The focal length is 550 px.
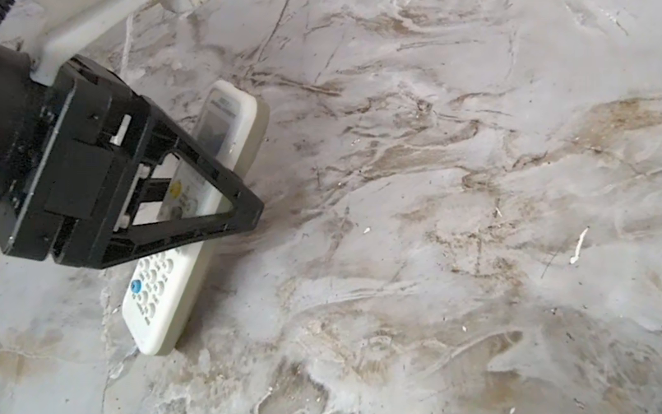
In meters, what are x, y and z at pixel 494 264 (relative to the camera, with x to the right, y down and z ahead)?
(0.080, 0.026, 0.258)

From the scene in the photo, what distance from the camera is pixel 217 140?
30.1 cm

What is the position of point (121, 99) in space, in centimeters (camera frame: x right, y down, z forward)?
(-8.0, -4.0, 23.8)

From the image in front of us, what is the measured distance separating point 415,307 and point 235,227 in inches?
3.96

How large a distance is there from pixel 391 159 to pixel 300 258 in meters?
0.072

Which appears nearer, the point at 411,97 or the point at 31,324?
the point at 411,97

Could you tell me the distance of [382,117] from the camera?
0.334 metres

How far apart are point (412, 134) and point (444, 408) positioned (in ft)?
0.478

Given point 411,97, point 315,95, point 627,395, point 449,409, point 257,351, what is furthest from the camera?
point 315,95

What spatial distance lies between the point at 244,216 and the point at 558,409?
175mm

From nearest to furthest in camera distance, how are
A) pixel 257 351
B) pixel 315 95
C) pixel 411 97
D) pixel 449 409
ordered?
pixel 449 409 < pixel 257 351 < pixel 411 97 < pixel 315 95

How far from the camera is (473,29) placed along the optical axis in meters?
0.339

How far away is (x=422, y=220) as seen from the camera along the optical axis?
288mm

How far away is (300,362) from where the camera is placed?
27.9cm

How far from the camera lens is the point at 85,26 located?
24.3 cm

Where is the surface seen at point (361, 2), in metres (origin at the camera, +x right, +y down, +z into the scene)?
(0.024, -0.137, 0.396)

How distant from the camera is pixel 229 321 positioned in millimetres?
310

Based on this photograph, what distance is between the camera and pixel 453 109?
1.033ft

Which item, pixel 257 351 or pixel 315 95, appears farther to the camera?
pixel 315 95

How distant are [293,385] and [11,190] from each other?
0.458 feet

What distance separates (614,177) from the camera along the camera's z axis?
0.828 feet

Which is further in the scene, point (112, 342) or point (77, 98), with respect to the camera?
point (112, 342)

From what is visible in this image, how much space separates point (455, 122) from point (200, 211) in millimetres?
143
